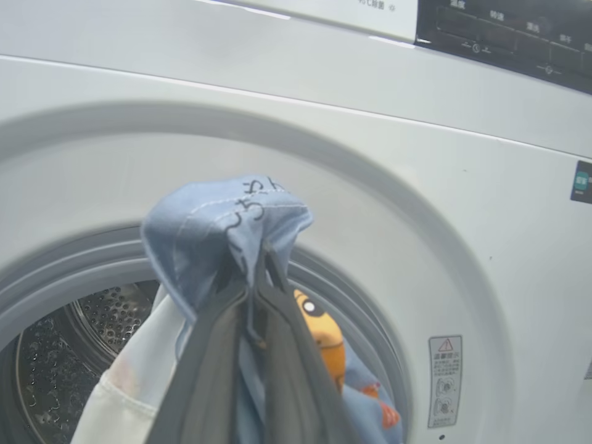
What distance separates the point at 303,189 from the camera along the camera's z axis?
0.182m

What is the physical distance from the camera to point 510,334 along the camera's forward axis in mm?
228

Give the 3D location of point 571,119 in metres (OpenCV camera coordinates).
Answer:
(0.176, -0.066, 0.208)

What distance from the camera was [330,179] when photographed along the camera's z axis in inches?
7.14

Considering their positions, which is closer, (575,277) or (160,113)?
(160,113)

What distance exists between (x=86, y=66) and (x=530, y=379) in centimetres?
35.4

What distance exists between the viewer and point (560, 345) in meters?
0.244

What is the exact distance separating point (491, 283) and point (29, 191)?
283 mm

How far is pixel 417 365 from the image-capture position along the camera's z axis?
23.7cm

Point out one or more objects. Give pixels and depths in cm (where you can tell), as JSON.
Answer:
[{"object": "washing machine", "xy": [49, 124], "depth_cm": 13.6}, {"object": "clothes", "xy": [221, 216]}, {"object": "perforated steel drum", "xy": [66, 345]}]

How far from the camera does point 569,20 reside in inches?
7.99

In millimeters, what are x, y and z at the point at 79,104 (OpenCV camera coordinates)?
(-105, -58, 135)

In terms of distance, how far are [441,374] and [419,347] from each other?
3.4cm

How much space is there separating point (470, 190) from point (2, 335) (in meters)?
0.294

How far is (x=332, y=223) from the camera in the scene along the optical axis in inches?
7.54

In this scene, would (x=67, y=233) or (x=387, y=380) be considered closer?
(x=67, y=233)

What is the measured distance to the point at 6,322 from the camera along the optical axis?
159 mm
